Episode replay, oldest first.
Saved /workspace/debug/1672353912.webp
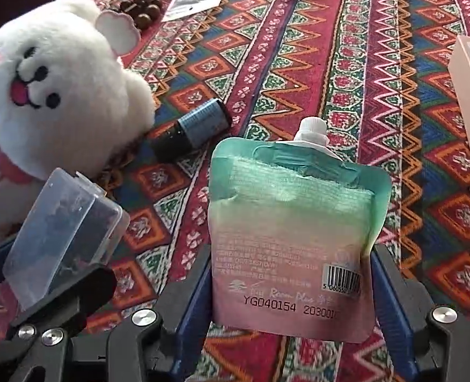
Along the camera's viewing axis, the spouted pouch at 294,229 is 108 mm out.
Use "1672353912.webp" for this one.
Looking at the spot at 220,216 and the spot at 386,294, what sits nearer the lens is the spot at 386,294.
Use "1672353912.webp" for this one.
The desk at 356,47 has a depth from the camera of 269 mm.
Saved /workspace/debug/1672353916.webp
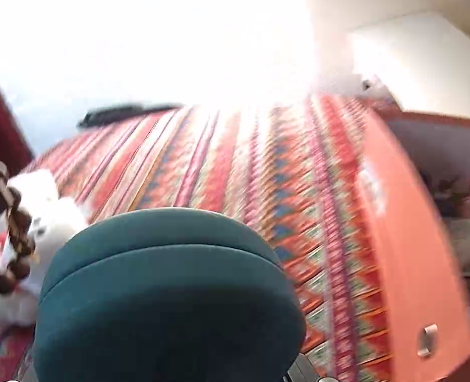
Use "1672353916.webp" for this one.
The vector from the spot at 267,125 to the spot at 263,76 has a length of 226 mm.
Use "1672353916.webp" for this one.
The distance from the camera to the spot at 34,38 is 732 mm.
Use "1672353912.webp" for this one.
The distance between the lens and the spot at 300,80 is 261 mm.
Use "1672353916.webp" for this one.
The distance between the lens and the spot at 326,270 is 333 mm.
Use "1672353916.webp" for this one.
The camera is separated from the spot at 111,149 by 720 mm.
